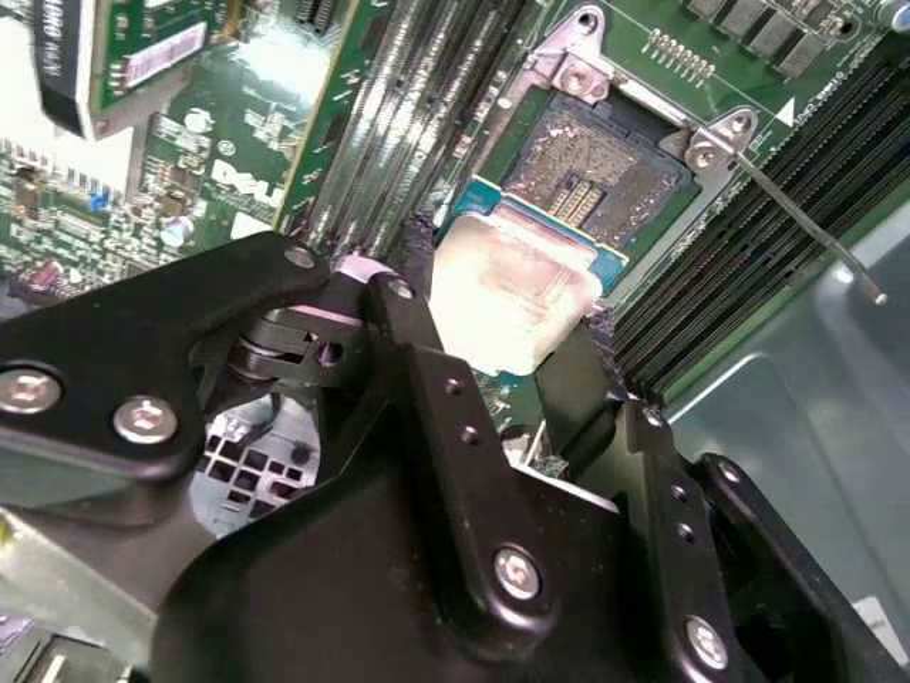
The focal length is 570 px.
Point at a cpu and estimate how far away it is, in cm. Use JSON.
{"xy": [512, 292], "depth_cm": 14.2}
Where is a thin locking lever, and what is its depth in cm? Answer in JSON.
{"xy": [796, 214], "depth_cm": 18.3}
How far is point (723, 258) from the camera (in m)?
0.194
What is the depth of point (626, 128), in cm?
17.1
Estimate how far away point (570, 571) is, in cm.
7.6
